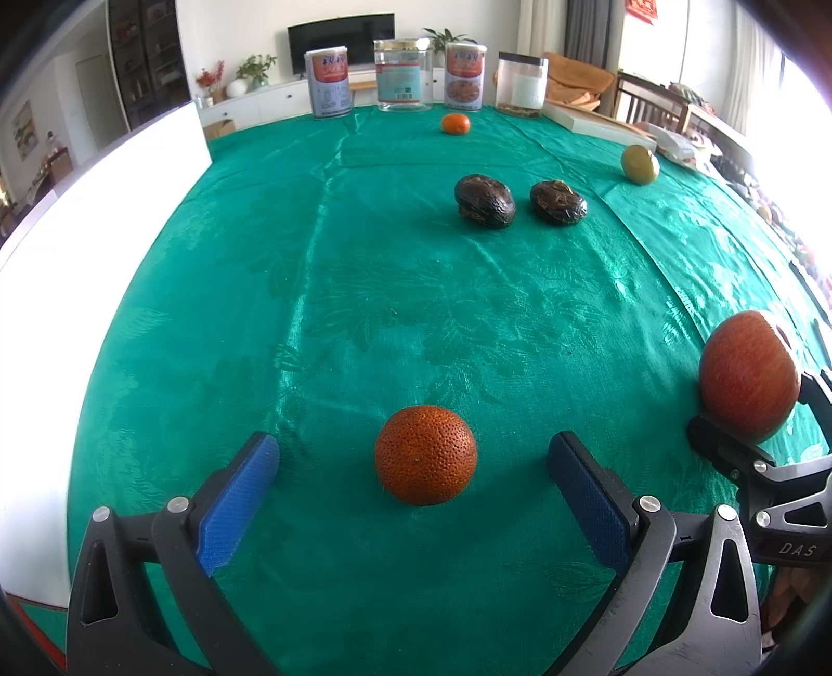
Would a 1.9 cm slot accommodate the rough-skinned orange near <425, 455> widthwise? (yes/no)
no
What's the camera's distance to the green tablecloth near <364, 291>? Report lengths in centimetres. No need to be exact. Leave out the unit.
16
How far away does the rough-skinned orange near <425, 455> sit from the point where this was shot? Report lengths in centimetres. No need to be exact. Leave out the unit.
9
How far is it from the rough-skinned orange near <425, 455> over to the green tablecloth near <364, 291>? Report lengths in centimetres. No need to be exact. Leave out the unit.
10
